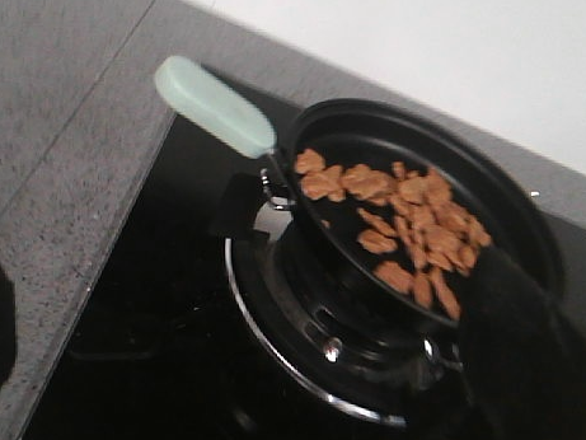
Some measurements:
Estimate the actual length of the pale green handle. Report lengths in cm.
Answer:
6.5 cm.
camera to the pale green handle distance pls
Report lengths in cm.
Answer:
27.2 cm.
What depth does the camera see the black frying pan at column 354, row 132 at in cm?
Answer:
39.4 cm.
